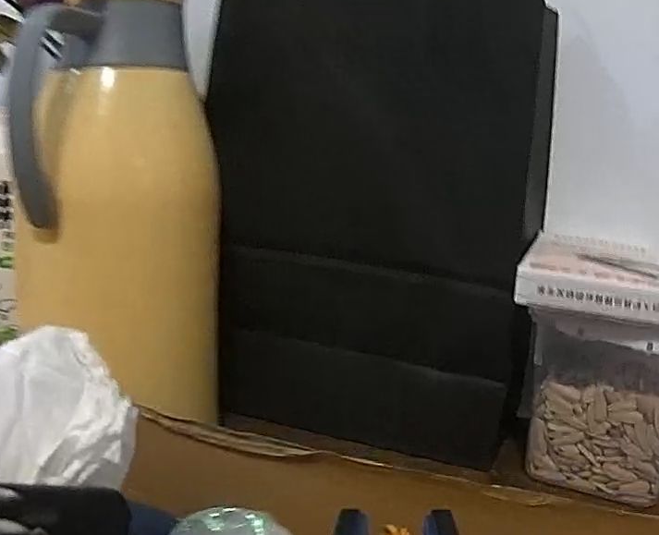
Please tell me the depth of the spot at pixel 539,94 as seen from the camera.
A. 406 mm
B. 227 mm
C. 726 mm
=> A
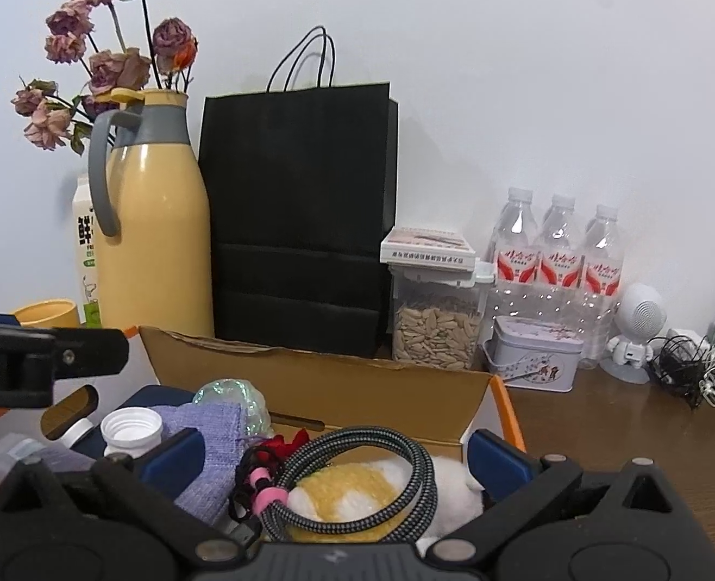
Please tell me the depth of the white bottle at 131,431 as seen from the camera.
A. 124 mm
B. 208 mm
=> B
